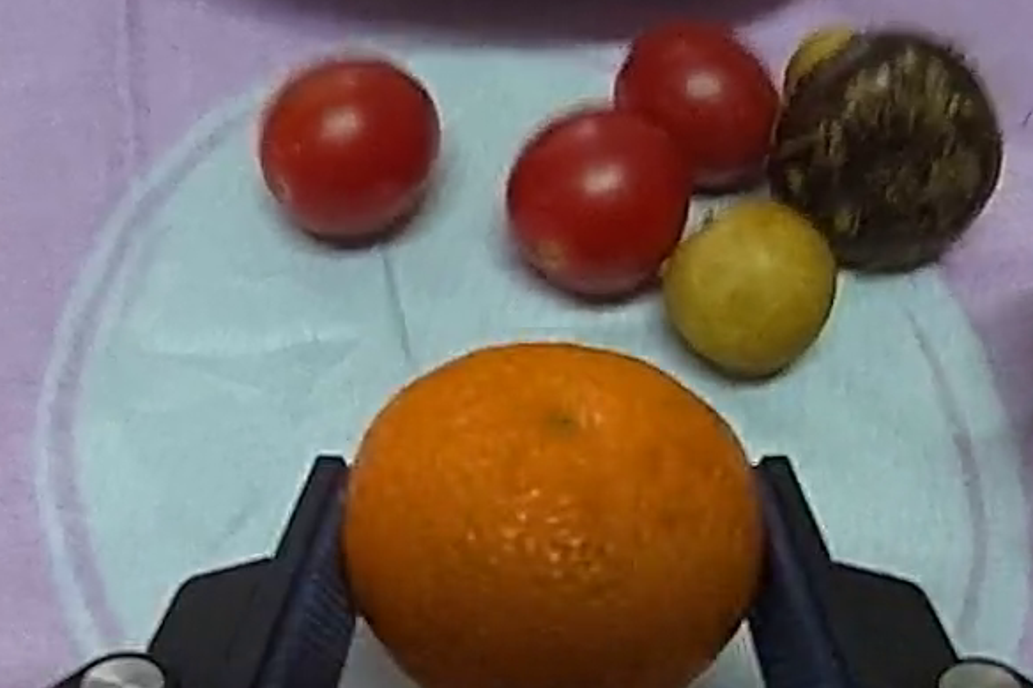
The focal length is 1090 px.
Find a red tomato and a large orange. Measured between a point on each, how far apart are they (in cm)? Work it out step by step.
Red tomato: at (345, 131), depth ≈ 17.1 cm
Large orange: at (550, 531), depth ≈ 9.4 cm
Offset across the image ≈ 5.2 cm
Depth offset = 17.1 - 9.4 = 7.7 cm
Total distance = sqrt(offset across the image^2 + depth offset^2) = sqrt(5.2^2 + 7.7^2) = 9.3 cm
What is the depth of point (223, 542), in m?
0.15
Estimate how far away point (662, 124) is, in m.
0.19
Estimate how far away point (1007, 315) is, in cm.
18.8
